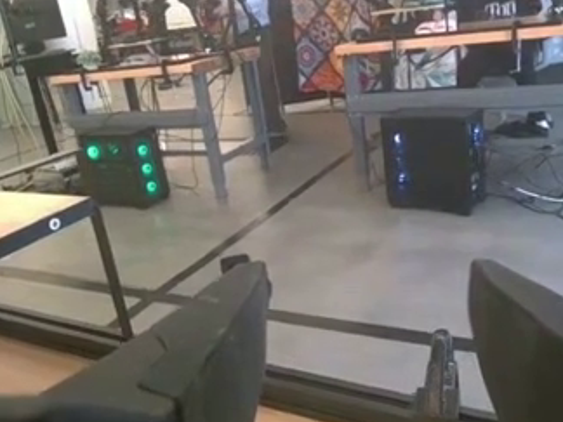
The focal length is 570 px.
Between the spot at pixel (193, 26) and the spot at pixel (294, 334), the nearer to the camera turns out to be the spot at pixel (294, 334).
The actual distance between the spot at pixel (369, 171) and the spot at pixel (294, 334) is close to 1.6 m.
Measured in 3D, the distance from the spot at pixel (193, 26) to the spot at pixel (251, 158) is 1.1 m.
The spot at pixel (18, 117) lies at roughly 4.0 m from the camera.
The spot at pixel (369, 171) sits 3.4 m from the camera.
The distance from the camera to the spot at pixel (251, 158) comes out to 4.2 m.
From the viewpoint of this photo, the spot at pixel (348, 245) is 2.6 m away.
